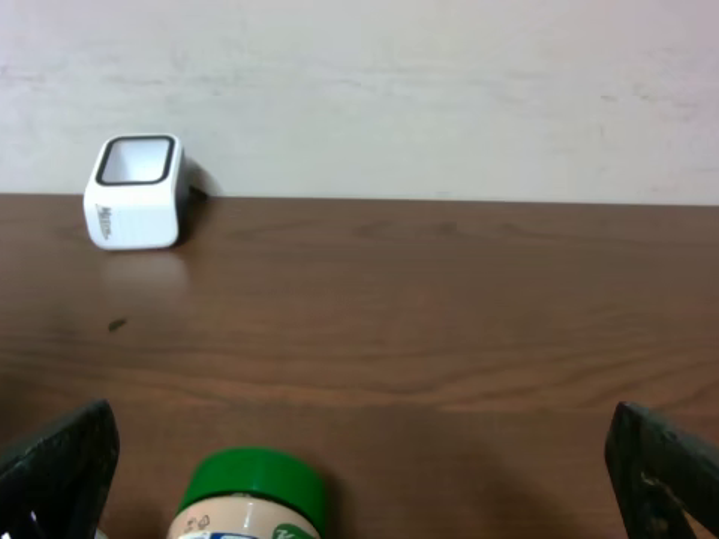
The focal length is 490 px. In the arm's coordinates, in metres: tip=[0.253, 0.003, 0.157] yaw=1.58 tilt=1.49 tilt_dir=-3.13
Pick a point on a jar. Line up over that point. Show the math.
Jar: pixel (256, 488)
Where the gripper would land: below the image
Gap right in the image ≈ -0.043 m
Gap up in the image ≈ 0.062 m
Image right, in the arm's axes = (cos(yaw), sin(yaw)) = (cos(1.58), sin(1.58)) = (-0.009, 1.000)
Image up, in the arm's axes = (-sin(yaw), cos(yaw)) = (-1.000, -0.009)
Move = gap right * image right + gap up * image up = -0.043 * (-0.009, 1.000) + 0.062 * (-1.000, -0.009) = (-0.062, -0.044) m
Goal = tip + move = (0.253, 0.003) + (-0.062, -0.044) = (0.191, -0.041) m
Length of the move = sqrt((-0.062)^2 + (-0.044)^2) = 0.076 m
Lined up before moving (within 0.02 m)? 0.076 >= 0.02, so no
